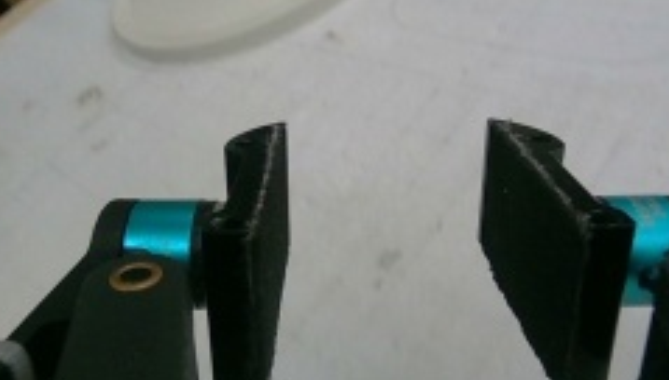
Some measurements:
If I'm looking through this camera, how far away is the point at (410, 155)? 24.0 centimeters
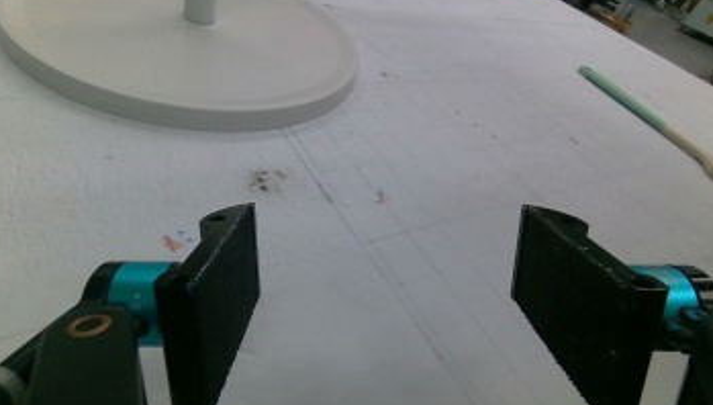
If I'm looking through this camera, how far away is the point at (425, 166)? 25.1 centimeters
